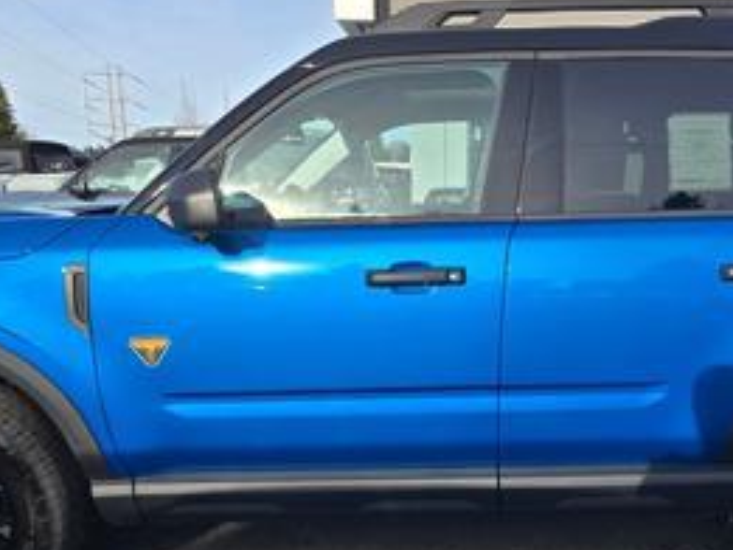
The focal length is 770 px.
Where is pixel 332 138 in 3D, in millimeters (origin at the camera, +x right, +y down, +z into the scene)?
(-94, -451, 2750)

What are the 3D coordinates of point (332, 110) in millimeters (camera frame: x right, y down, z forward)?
(-93, -547, 2759)

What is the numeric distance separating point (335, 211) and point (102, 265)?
2.49 ft

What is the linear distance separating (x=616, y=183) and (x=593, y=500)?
1087 mm

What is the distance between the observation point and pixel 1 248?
8.93 feet

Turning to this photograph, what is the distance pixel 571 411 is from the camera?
8.14 feet

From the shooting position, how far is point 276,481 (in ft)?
8.61

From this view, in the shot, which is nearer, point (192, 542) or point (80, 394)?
point (80, 394)

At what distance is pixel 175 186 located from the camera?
100 inches

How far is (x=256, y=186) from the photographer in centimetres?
271

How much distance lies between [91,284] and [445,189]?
3.88ft

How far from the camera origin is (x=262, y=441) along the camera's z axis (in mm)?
2603

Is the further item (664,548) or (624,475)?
(664,548)

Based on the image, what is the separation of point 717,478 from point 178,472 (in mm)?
1863

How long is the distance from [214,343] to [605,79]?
5.14ft

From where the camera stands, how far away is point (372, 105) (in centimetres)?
274

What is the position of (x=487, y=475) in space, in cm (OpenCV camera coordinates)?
(43, 70, 257)

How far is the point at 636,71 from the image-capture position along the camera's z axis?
8.55ft

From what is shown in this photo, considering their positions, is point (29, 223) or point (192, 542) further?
point (192, 542)

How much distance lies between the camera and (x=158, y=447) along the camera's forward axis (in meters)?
2.65

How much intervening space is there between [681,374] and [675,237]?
1.49 ft
